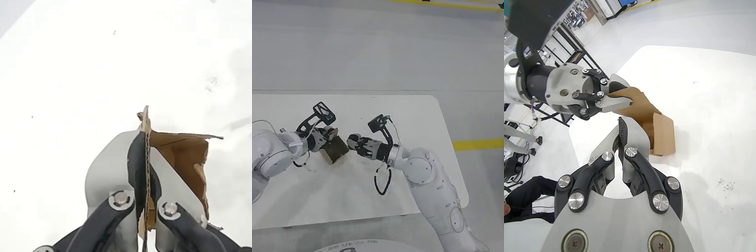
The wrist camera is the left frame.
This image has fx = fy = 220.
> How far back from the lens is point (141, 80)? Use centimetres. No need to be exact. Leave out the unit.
32
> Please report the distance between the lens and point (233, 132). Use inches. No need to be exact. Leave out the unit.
11
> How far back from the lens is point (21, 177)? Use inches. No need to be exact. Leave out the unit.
12
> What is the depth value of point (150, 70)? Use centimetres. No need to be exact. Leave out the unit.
33
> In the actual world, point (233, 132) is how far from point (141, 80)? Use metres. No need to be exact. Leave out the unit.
0.15
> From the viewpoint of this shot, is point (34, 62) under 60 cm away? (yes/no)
yes
